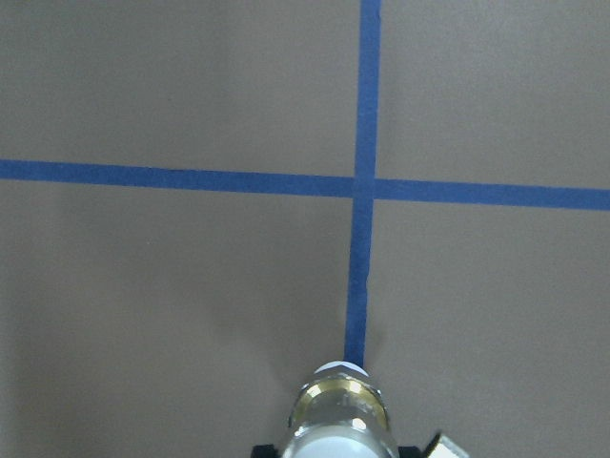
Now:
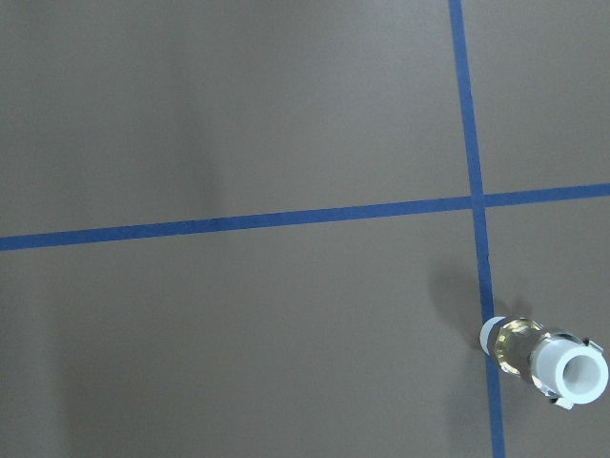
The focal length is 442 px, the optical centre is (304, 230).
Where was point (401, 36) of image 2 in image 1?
out of view
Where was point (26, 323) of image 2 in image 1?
out of view
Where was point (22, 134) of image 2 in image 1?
out of view
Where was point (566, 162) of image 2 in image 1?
[523, 144]
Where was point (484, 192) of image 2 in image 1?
[376, 175]
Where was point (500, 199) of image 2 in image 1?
[401, 190]
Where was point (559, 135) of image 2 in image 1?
[517, 98]
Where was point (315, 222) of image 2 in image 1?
[106, 185]
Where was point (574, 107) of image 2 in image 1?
[552, 53]
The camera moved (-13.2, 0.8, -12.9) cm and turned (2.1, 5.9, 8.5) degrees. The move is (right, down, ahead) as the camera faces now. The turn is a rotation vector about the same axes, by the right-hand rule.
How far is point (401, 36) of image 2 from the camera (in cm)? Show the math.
Match in image 1: out of view, so can't triangulate
Estimated depth ≈ 34.5 cm
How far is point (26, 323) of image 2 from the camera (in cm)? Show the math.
Match in image 1: out of view, so can't triangulate
Estimated depth ≈ 33.3 cm
